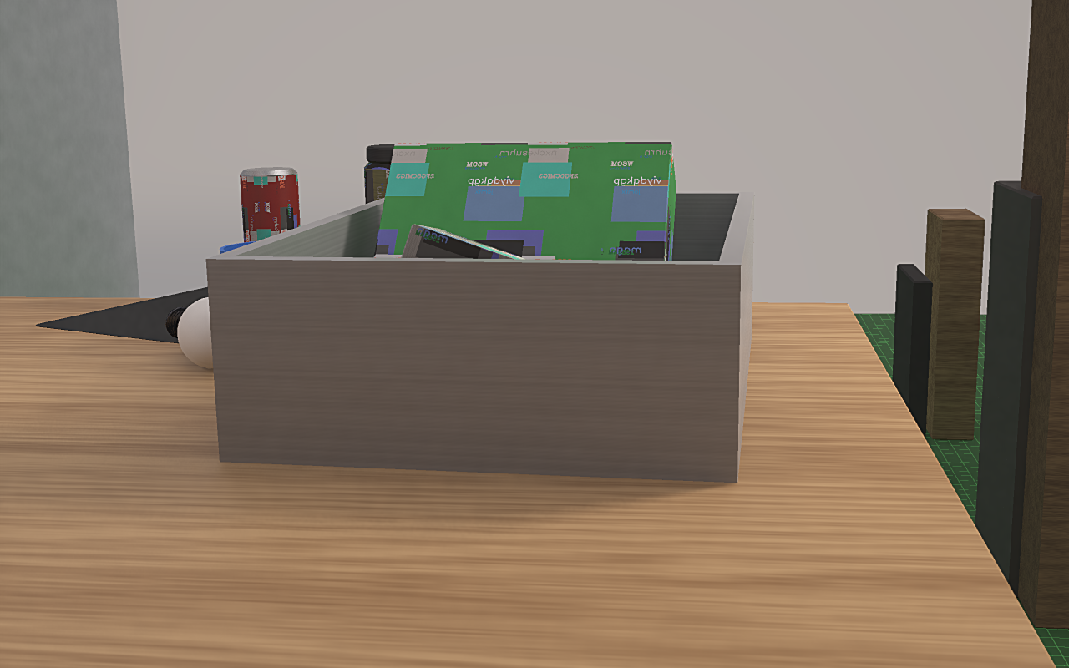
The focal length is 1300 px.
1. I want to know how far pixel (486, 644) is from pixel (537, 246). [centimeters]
Approx. 43.2 centimetres
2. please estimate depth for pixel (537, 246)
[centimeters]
Approx. 90.9 centimetres
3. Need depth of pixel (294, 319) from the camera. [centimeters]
Approx. 73.8 centimetres
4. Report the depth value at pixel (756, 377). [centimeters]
Approx. 95.1 centimetres
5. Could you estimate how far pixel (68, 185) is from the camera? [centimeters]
Approx. 533.7 centimetres
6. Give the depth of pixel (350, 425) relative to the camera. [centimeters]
Approx. 74.5 centimetres
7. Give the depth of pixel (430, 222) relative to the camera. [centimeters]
Approx. 93.2 centimetres
